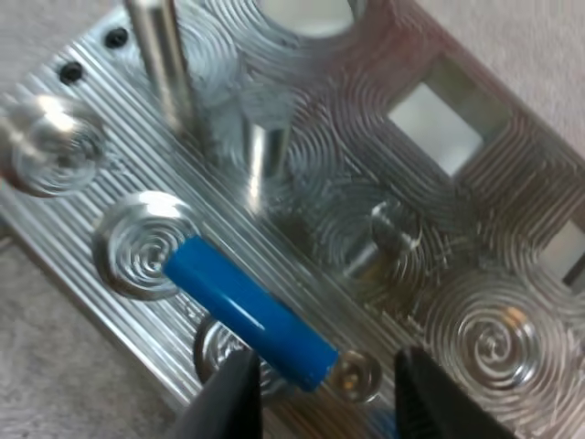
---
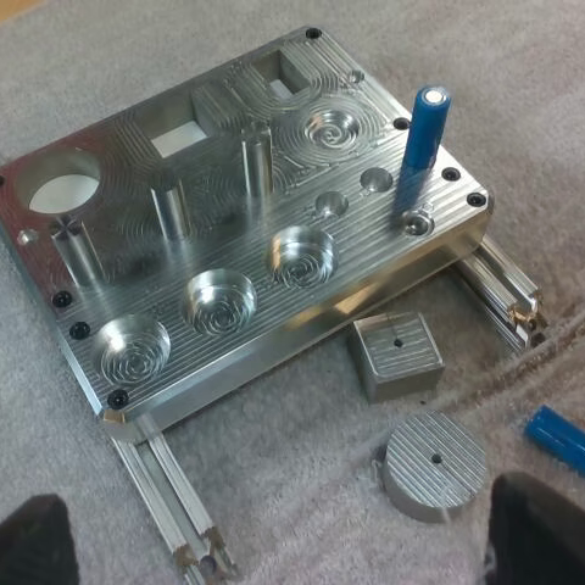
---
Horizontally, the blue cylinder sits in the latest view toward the right.
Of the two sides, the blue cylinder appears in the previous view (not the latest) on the left.
